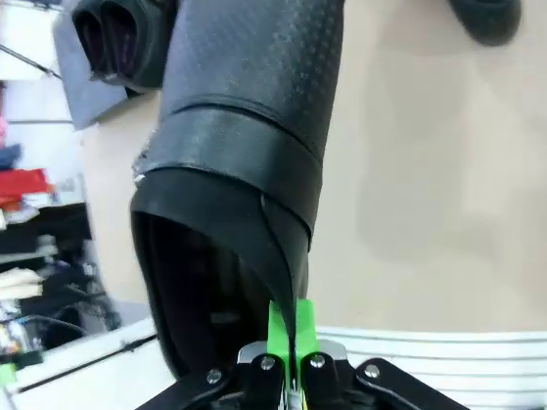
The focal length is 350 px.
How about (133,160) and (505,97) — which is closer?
(505,97)

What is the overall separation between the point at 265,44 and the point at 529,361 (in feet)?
1.77

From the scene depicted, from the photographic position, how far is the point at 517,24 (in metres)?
0.24

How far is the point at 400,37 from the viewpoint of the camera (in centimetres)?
33.2

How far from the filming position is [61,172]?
291.5cm

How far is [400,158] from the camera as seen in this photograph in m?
0.35

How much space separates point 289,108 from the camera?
0.12 metres

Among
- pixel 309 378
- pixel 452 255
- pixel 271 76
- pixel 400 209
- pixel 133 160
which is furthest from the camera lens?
pixel 133 160

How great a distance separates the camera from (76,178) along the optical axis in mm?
2723

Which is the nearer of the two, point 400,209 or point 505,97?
point 505,97

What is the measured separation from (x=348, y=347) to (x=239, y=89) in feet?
1.78

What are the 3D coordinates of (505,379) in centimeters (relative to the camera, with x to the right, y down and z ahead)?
(34.9, 26.0, 40.9)

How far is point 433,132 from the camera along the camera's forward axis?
0.33m

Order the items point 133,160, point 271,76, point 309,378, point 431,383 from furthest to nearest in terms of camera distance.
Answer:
1. point 133,160
2. point 431,383
3. point 271,76
4. point 309,378

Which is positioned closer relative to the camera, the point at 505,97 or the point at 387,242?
the point at 505,97

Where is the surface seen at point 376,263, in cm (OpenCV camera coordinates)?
(11.3, 6.4, 37.8)

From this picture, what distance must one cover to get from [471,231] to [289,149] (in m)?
0.28

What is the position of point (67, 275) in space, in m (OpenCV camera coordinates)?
(-1.741, 0.572, 2.604)

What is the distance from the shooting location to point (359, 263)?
1.274 ft

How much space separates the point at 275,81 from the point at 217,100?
2.3 cm

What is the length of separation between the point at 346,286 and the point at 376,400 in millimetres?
318

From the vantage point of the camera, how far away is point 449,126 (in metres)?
0.32

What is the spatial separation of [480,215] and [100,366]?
0.99 metres
